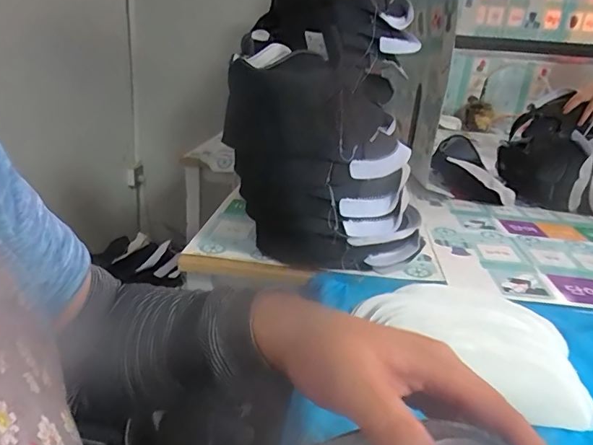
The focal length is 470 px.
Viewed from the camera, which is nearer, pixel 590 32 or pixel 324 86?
pixel 324 86

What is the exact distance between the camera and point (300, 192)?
0.654m

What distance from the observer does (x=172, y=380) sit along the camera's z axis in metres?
0.324

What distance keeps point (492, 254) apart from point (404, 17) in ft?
1.472

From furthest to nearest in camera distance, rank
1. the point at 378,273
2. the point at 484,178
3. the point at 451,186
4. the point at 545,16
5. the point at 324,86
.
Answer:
the point at 545,16 > the point at 451,186 > the point at 484,178 > the point at 378,273 > the point at 324,86

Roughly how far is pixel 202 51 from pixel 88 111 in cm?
72.7

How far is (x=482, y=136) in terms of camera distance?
208.9 cm

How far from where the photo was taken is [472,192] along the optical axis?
115.9 centimetres

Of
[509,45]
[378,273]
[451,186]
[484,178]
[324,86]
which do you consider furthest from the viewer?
[509,45]

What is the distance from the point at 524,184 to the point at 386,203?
0.706 m

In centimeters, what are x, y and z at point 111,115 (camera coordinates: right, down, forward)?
(-96.1, -55.5, 241.9)

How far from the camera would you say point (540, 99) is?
83.88 inches

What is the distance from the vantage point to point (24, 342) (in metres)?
0.255

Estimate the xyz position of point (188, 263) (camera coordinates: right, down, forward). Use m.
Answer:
(-0.162, 0.061, 0.696)

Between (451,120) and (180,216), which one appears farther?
(180,216)

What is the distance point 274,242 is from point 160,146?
1.885 meters

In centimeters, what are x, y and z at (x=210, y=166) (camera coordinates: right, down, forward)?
(-23.6, -15.2, 127.7)

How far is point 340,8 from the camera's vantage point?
2.498 feet

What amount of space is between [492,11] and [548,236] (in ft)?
4.634

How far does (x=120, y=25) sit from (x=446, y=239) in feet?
6.494

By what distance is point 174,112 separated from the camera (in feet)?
7.746

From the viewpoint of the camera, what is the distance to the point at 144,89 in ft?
7.653

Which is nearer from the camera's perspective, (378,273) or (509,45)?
(378,273)
